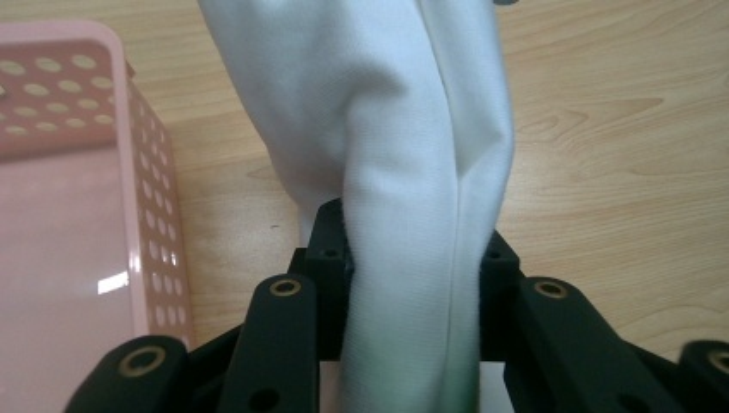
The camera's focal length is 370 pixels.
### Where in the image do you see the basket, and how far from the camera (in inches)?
67,214, 8.7 in

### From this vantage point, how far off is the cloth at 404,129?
2.8 in.

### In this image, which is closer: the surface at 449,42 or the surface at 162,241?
The surface at 449,42.

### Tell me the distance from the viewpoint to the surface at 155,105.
9.7 in.

